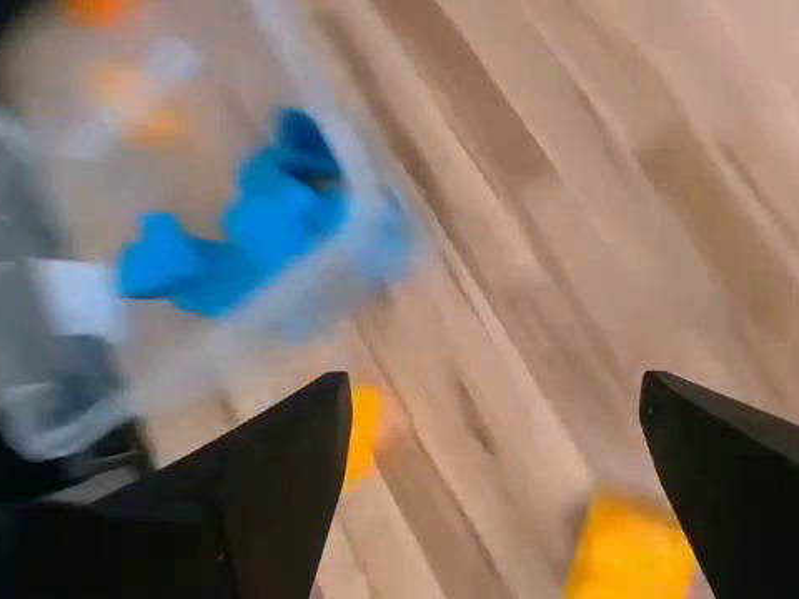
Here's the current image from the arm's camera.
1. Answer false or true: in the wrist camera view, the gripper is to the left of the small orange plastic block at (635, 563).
true
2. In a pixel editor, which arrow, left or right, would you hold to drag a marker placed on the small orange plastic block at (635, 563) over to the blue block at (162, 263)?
left
